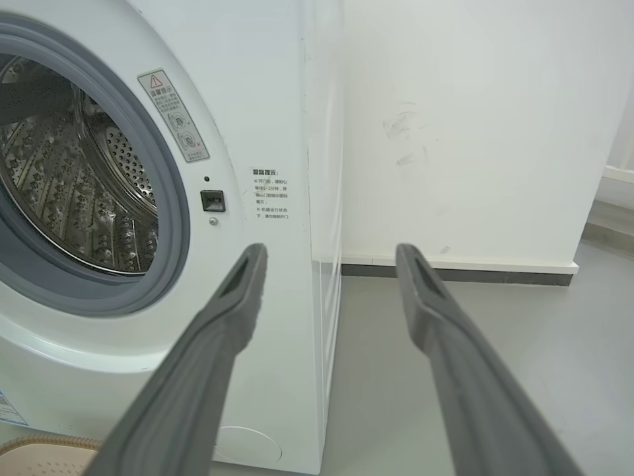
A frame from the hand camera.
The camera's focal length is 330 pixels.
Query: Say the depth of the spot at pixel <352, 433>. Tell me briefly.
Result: Around 60.0cm.
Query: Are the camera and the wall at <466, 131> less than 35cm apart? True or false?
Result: False.
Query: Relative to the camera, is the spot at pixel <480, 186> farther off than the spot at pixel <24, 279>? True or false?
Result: True.
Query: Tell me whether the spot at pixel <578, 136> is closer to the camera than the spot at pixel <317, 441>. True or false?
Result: False.
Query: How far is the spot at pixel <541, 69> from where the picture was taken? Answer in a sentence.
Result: It's about 72.1cm away.
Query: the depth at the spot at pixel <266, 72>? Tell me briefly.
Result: Looks like 24.8cm.
